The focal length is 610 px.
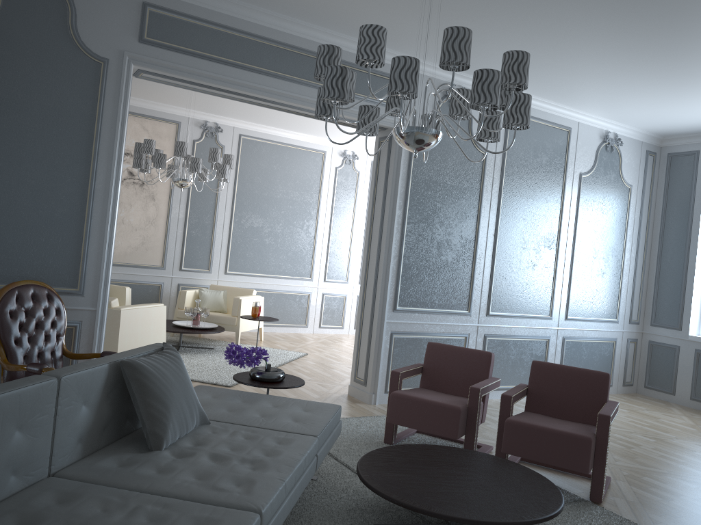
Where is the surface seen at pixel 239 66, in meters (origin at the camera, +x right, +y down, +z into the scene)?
(-0.75, -1.25, 4.09)

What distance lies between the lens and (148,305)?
16.9 feet

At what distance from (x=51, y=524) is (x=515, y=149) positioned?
4754 mm

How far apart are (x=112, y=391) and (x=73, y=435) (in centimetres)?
25

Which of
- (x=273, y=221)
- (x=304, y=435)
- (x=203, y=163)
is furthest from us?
(x=273, y=221)

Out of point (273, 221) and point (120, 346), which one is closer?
point (120, 346)

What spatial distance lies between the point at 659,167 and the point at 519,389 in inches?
163

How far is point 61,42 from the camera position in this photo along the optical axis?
3.54 meters

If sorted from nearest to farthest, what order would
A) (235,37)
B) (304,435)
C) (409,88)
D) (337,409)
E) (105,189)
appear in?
(409,88) < (304,435) < (337,409) < (105,189) < (235,37)

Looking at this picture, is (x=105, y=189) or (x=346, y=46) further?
(x=346, y=46)

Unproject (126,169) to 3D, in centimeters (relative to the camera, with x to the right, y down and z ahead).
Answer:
(-266, -98, 722)

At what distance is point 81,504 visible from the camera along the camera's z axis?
170 centimetres

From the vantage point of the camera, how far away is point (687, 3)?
338cm

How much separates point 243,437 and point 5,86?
2.44 metres

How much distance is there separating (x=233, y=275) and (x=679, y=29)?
577 centimetres

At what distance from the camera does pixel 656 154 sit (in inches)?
254

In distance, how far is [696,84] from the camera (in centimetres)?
469

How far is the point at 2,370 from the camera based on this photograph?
313cm

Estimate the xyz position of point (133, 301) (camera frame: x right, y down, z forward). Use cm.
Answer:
(-262, 60, 733)

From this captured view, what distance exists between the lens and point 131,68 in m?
3.76

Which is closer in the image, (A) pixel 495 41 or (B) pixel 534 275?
(A) pixel 495 41

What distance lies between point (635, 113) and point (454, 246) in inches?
87.7

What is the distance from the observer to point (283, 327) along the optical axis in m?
8.35
